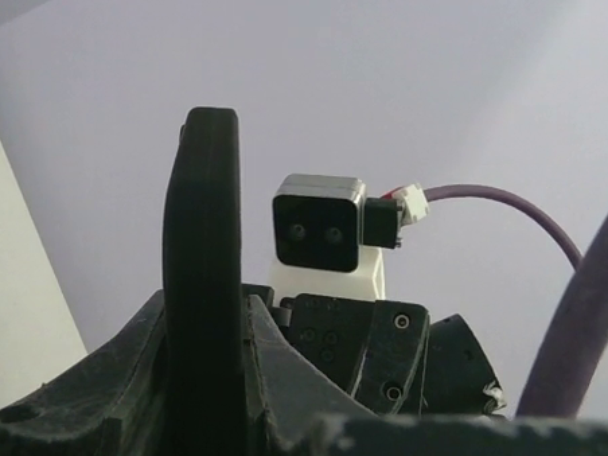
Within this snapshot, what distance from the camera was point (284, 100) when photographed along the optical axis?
80.6 cm

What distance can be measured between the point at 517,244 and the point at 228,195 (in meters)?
0.79

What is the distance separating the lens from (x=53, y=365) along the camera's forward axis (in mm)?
635

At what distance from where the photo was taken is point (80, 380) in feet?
0.28

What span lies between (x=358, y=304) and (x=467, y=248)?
593 millimetres

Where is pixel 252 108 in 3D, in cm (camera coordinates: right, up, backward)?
(-7.3, 16.5, -80.4)

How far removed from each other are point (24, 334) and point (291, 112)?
446mm

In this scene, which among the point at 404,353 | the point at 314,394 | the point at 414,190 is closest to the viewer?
the point at 314,394

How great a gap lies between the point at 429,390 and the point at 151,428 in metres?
0.27

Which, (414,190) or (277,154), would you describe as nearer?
(414,190)

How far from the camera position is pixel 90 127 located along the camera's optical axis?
796 mm

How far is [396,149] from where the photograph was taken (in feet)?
2.66

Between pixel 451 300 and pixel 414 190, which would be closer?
pixel 414 190

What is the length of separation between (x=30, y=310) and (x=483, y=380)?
518 mm

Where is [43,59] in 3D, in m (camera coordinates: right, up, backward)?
(-0.374, 0.242, -0.799)

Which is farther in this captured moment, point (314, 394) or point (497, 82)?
point (497, 82)

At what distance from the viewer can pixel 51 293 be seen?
708 mm

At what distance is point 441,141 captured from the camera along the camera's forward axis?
0.81 meters

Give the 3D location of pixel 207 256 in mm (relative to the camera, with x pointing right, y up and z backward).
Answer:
(-15, -4, -89)

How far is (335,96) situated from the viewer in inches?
31.86

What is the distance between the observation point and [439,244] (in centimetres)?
81.8

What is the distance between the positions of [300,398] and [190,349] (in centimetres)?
1.8

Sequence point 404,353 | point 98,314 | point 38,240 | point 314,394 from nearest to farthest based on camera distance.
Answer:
point 314,394
point 404,353
point 38,240
point 98,314
